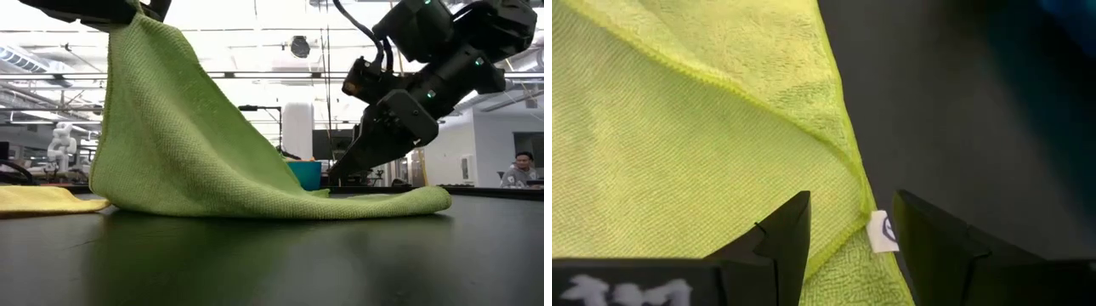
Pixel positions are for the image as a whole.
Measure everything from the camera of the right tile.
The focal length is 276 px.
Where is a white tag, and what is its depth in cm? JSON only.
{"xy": [880, 233], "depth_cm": 13.7}
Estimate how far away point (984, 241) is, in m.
0.07
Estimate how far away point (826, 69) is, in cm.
18.8
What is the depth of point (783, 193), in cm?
14.5
